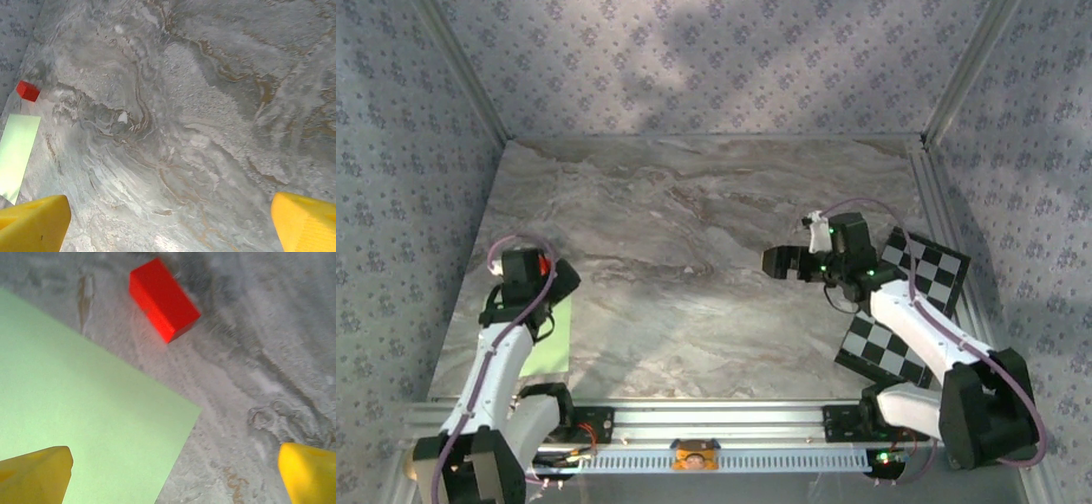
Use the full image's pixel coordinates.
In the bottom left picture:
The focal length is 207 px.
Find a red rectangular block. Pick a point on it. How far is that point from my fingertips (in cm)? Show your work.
Where the fingertips would meet: at (173, 455), depth ≈ 9.3 cm
Red rectangular block: at (163, 299), depth ≈ 16.3 cm
Forward = object depth − fingertip depth = 16.3 − 9.3 = 7.0 cm
Right of the fingertips ≈ -0.6 cm
Down from the fingertips ≈ -9.8 cm
Straight-line distance = √(forward² + right² + down²) = √(7.0² + (-0.6)² + (-9.8)²) = 12.1 cm
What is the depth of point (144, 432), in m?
0.17
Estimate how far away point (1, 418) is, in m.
0.15
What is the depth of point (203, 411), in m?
0.19
